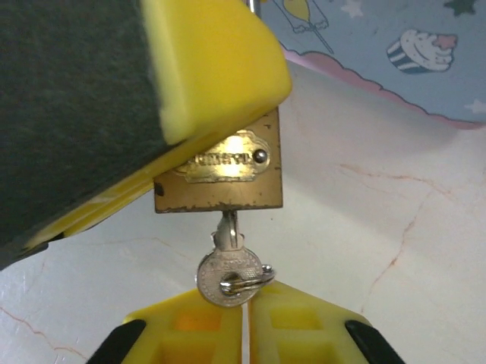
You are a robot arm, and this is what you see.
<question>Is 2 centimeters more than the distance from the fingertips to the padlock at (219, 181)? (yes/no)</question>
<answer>No</answer>
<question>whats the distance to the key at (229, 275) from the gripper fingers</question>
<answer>0.03 meters</answer>
